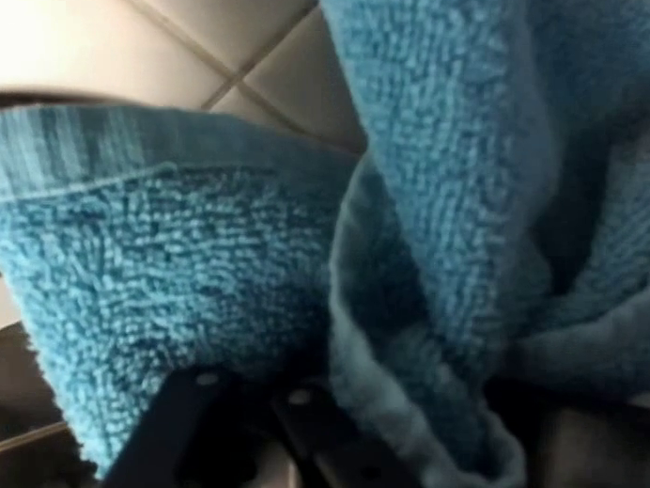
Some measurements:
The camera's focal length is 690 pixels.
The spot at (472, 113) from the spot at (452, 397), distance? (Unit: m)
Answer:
The straight-line distance between the spot at (472, 113) and the spot at (452, 397) is 0.049m.
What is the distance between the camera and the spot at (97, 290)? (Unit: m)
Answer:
Along the camera's viewing axis, the spot at (97, 290) is 0.124m out.
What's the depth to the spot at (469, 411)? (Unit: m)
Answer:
The depth of the spot at (469, 411) is 0.122m.
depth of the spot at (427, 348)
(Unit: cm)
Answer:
The estimated depth of the spot at (427, 348) from the camera is 12.4cm.
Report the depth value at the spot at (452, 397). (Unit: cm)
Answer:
In camera coordinates, the spot at (452, 397) has a depth of 12.1cm.
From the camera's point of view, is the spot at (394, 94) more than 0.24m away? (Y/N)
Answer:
N.
